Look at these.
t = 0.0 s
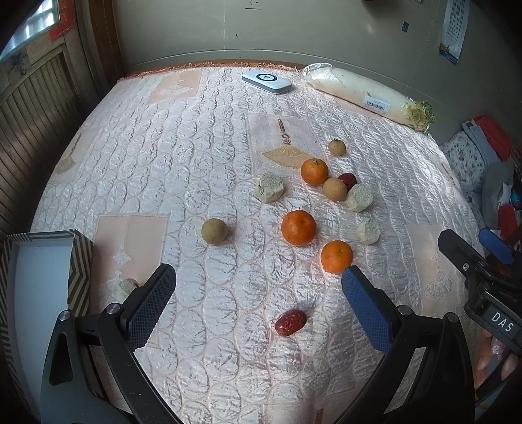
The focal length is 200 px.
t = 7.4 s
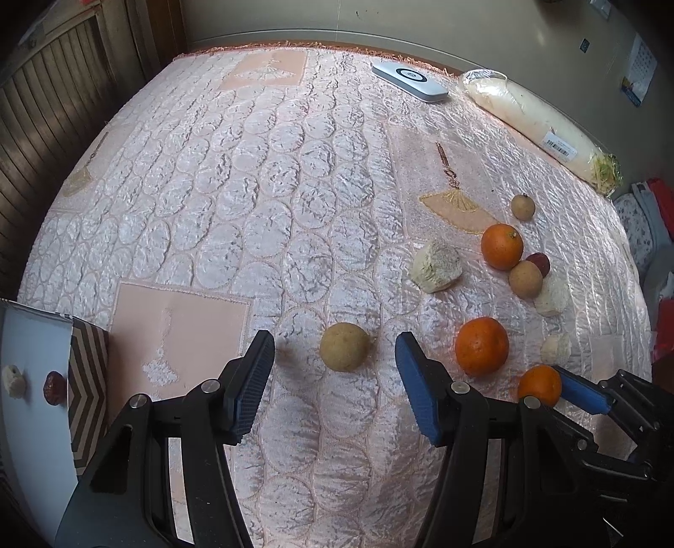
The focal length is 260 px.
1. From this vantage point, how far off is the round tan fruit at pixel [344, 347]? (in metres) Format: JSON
{"result_m": 0.116}
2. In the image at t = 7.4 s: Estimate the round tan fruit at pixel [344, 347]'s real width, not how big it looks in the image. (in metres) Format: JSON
{"result_m": 0.024}
